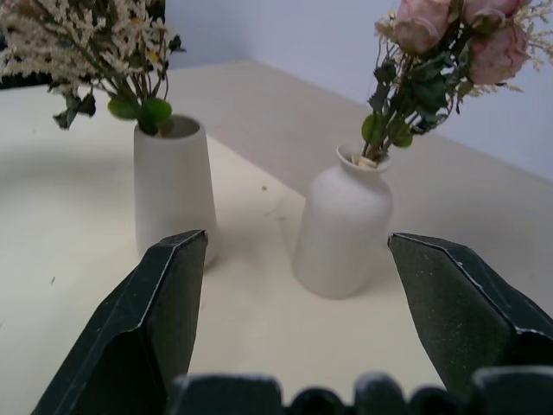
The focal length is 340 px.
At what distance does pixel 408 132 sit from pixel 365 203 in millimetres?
63

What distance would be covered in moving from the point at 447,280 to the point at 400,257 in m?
0.026

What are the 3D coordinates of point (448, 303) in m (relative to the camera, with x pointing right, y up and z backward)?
(0.039, -0.021, -0.074)

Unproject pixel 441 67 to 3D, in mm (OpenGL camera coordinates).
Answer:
(110, 91, -220)

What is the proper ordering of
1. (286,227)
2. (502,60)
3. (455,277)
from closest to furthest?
(455,277), (502,60), (286,227)

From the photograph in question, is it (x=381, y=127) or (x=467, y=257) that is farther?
(x=381, y=127)

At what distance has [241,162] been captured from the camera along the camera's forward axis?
0.522 metres

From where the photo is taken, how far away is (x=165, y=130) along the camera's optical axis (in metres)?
0.287

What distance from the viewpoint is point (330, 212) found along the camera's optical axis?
281 mm

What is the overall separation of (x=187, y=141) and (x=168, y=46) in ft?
0.227

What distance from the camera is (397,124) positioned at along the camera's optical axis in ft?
0.840

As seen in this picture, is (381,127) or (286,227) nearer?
(381,127)

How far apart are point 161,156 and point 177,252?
199 mm

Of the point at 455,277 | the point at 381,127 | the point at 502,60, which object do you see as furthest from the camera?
the point at 381,127

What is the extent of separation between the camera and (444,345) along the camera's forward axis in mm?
76

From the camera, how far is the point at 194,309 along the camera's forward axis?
0.086 m

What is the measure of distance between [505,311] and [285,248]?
1.066 ft

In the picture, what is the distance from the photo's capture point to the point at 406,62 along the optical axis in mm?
233

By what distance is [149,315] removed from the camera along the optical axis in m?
0.060

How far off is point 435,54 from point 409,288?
0.621 ft

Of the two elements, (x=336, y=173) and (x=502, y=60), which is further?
(x=336, y=173)

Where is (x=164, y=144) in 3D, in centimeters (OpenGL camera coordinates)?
(-8.0, 4.6, -25.3)

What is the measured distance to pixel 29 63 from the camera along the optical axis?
0.227 meters
